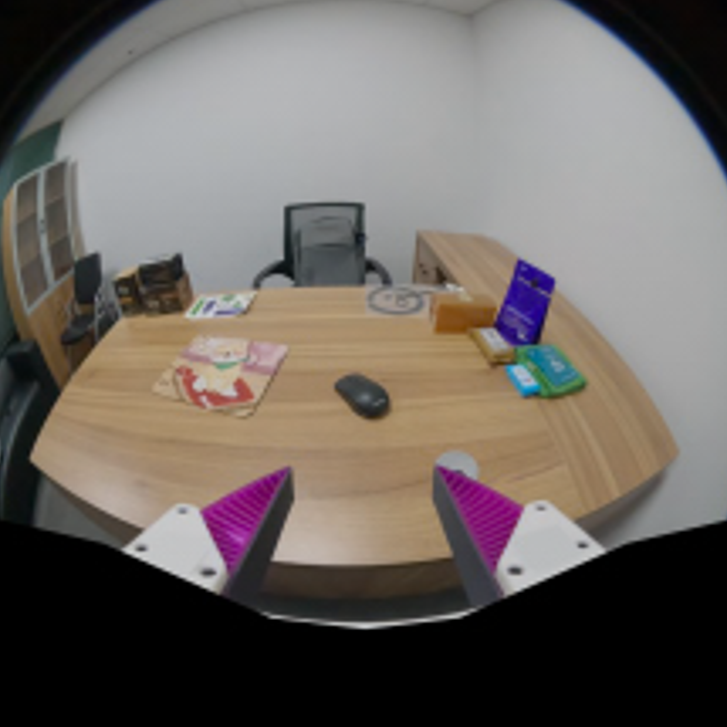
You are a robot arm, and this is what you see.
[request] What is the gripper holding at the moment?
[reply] Nothing
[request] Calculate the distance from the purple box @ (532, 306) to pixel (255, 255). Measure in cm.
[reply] Approx. 180.6cm
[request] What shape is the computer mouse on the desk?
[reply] It is a rounded, elongated oval.
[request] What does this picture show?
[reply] A robot gripper faces a wooden office desk with a black computer mouse, papers and colourful packages on it, and a mesh-backed chair behind it.
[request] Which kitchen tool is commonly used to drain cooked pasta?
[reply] A colander
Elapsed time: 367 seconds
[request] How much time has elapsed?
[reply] 367 seconds
